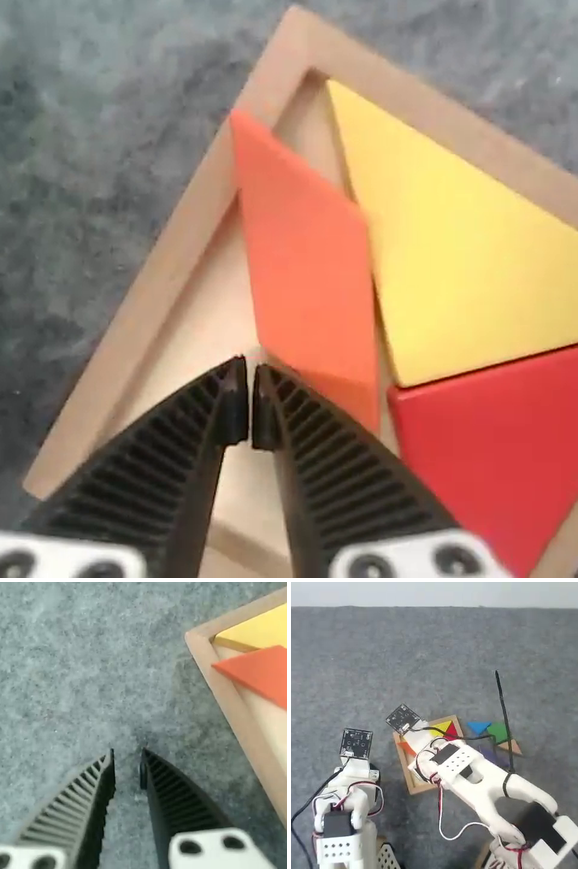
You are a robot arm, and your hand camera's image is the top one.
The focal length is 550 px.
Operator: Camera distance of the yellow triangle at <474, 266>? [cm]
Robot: 11.9 cm
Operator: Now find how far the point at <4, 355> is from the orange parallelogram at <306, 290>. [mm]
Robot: 70 mm
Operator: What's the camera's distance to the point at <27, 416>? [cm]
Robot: 12.4 cm
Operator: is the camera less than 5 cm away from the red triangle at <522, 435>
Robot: no
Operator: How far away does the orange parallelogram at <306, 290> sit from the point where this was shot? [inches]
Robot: 4.5 in
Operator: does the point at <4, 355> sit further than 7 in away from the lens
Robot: no
